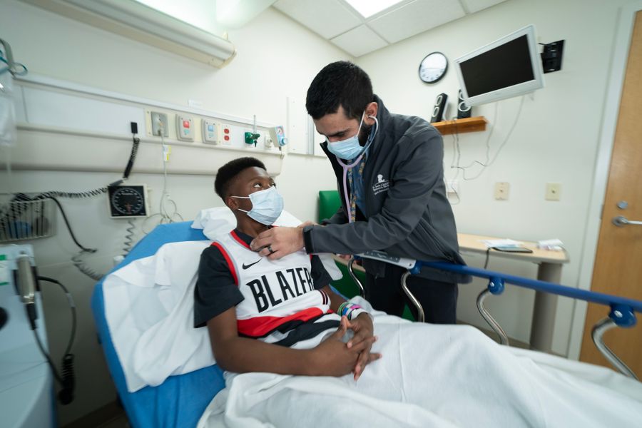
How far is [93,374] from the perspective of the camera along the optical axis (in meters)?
1.38

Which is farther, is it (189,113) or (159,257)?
(189,113)

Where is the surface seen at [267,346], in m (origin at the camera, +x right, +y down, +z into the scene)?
(-0.17, 0.42, 0.81)

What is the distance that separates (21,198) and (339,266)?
1.88 metres

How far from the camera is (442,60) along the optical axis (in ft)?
7.57

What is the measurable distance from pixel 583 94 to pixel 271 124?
230cm

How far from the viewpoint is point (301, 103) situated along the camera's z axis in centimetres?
238

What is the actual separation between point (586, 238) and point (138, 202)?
298cm

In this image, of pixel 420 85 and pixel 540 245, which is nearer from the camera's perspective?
pixel 540 245

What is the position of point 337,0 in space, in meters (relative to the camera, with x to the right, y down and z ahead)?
(0.13, -1.70, 2.00)

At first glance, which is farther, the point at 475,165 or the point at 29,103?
the point at 475,165

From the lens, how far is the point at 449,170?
2.40 metres

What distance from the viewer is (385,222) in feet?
3.09

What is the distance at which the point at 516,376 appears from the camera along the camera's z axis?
603 mm

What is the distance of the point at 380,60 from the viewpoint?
2.73m

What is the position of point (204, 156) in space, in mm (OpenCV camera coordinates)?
(-767, -378, 1659)

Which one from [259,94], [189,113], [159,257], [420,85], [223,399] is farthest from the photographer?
[420,85]

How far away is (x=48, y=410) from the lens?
24.4 inches

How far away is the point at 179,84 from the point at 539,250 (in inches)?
103

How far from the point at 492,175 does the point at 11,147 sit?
2988 millimetres

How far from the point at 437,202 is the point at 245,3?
166 centimetres

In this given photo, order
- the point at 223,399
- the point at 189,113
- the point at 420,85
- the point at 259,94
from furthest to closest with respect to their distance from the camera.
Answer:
the point at 420,85 → the point at 259,94 → the point at 189,113 → the point at 223,399

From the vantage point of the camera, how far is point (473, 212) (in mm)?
2287
